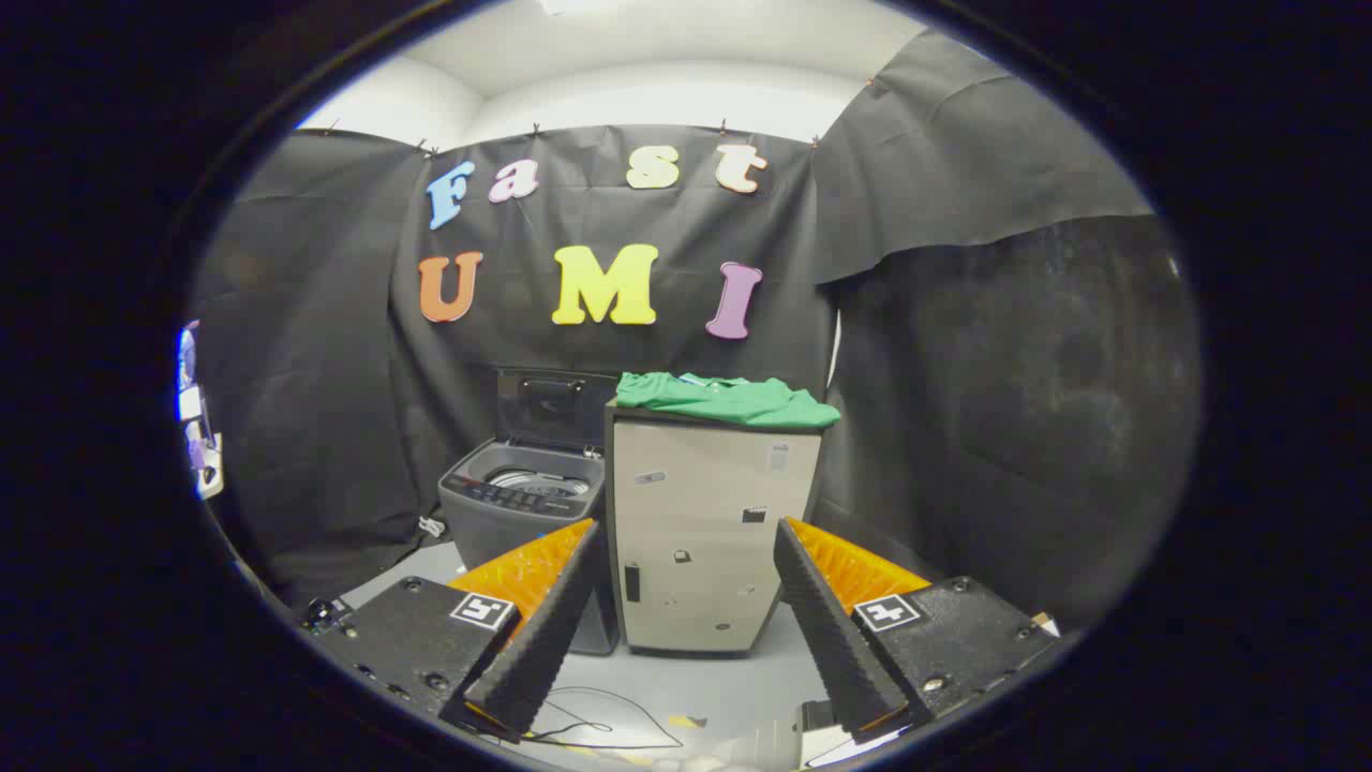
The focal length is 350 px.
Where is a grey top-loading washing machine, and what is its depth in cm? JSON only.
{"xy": [520, 504], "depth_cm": 55.2}
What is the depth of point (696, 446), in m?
0.553
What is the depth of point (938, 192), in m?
0.422
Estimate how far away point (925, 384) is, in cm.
67.7
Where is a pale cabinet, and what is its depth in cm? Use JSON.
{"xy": [702, 536], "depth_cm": 59.9}
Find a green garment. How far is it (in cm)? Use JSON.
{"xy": [729, 397], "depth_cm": 61.2}
